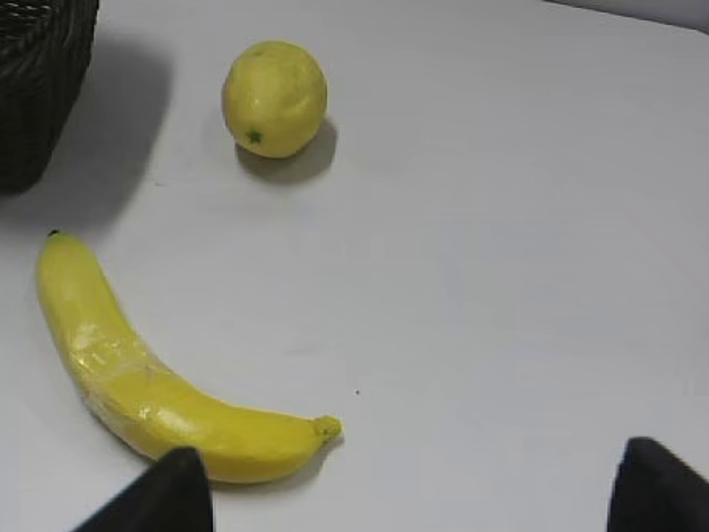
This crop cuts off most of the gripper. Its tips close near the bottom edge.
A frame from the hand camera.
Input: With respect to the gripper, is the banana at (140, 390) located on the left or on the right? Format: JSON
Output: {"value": "left"}
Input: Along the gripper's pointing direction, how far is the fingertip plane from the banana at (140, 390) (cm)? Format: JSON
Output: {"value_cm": 22.1}
